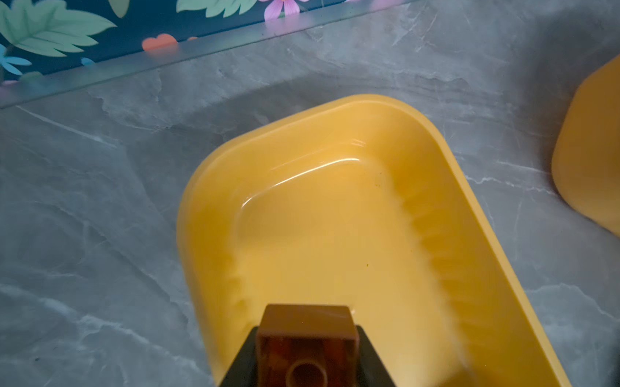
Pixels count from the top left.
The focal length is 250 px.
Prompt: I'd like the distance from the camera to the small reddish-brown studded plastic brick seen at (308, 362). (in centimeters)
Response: Close to 6.7 cm.

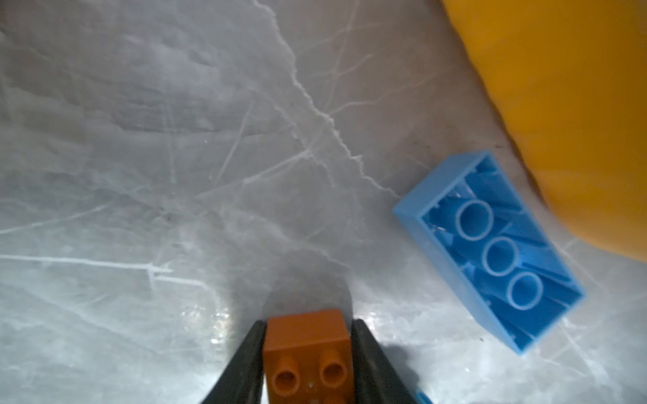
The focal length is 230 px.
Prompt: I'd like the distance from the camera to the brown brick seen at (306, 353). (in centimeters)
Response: Close to 7.7 cm.

